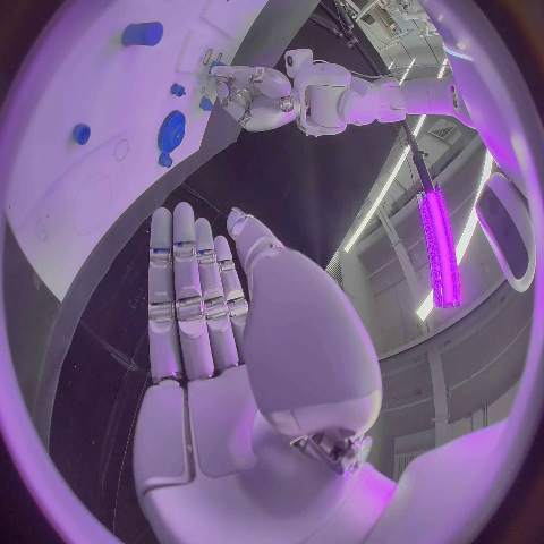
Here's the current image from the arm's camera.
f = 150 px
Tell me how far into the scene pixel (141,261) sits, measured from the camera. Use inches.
Somewhere near 24.6 in.
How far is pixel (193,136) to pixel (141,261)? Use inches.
About 24.8 in, straight-line.
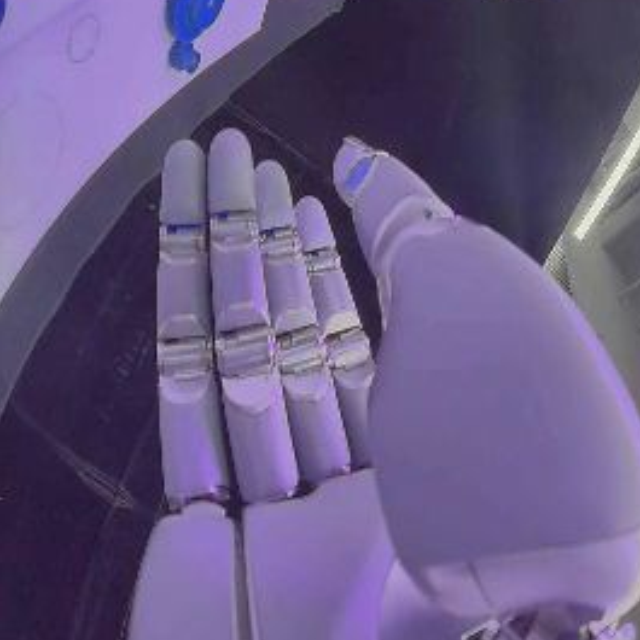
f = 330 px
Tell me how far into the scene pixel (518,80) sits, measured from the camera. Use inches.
Somewhere near 33.3 in.
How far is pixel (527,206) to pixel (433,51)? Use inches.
About 24.7 in, straight-line.
